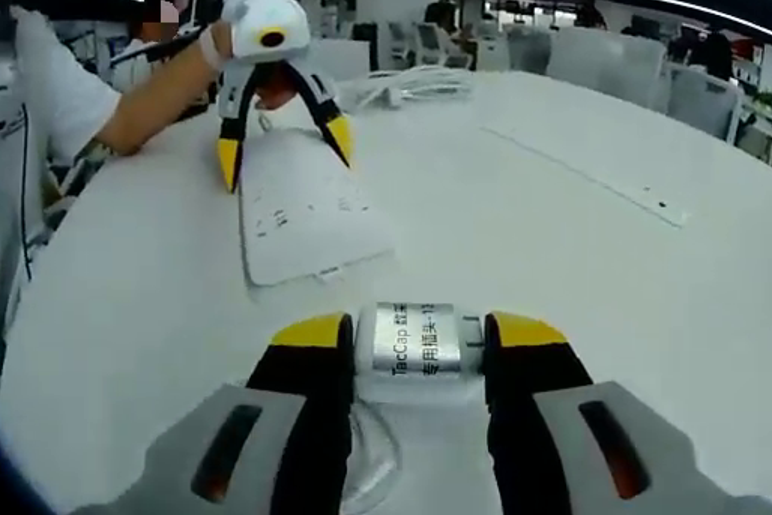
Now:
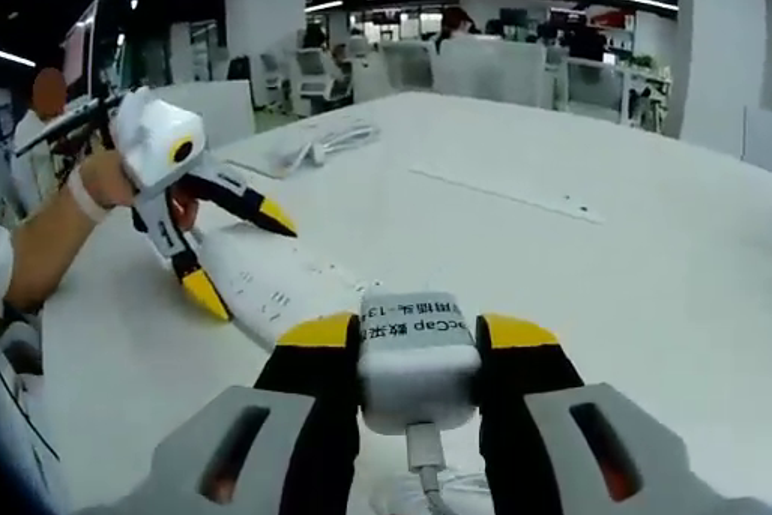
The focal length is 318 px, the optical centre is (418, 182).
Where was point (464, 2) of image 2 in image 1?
[599, 4]
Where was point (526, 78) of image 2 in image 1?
[640, 80]
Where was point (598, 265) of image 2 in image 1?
[656, 269]
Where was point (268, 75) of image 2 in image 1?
[394, 44]
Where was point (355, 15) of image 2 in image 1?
[490, 2]
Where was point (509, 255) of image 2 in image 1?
[549, 226]
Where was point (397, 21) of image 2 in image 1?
[530, 13]
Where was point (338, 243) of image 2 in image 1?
[368, 171]
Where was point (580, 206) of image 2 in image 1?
[658, 201]
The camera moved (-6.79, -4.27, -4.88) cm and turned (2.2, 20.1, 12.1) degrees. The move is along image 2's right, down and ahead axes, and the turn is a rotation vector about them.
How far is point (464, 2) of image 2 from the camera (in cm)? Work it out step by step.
In image 1: (599, 4)
Lens distortion: too large to triangulate
Estimated depth: about 467.6 cm
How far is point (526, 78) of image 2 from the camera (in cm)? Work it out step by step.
In image 1: (640, 80)
Lens distortion: too large to triangulate
Estimated depth: about 103.6 cm
